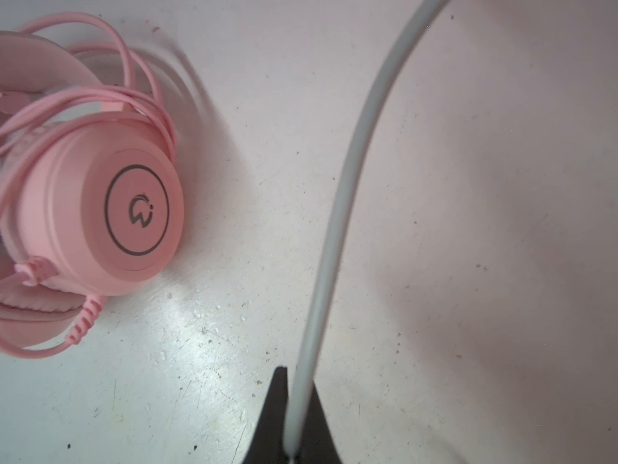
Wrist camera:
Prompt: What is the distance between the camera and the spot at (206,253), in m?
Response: 0.205

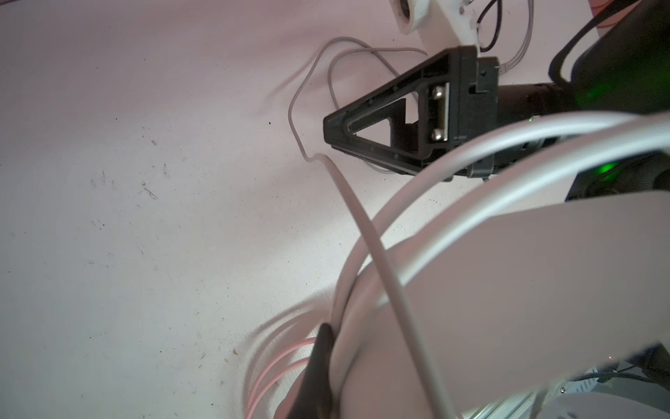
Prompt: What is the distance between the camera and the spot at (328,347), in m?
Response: 0.079

